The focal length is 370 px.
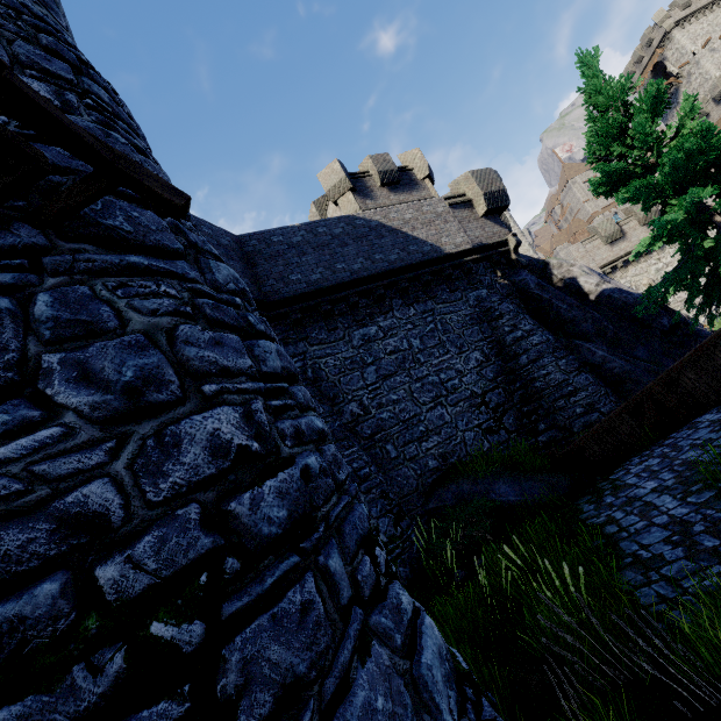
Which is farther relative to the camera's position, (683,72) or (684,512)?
(683,72)

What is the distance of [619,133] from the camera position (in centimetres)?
1188

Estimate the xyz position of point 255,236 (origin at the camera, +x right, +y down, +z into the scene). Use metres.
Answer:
(-3.33, -3.92, 11.72)

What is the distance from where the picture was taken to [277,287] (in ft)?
36.9

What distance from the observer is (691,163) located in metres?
10.4

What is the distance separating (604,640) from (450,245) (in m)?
12.5

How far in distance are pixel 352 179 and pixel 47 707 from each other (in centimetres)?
2129

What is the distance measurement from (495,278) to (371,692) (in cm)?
1441

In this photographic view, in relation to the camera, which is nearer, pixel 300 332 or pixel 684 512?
pixel 684 512

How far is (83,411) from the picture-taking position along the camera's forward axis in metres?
2.02

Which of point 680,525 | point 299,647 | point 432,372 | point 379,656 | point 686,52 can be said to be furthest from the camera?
point 686,52

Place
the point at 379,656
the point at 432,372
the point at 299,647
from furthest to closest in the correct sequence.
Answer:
1. the point at 432,372
2. the point at 379,656
3. the point at 299,647

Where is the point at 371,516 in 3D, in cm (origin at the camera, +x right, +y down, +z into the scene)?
(24, 349, 835)

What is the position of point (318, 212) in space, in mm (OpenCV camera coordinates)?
(-2435, -8491, 21197)

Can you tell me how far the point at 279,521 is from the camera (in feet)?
7.65

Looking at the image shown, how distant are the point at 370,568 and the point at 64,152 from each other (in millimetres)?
4615

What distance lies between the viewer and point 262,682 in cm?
192

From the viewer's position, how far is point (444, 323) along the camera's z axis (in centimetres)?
1309

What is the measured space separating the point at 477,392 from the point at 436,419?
1.87 meters

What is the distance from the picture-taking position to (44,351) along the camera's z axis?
224cm

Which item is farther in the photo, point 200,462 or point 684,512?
point 684,512

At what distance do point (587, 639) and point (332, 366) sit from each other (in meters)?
8.59

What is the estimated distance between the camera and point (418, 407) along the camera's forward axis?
11.6 metres
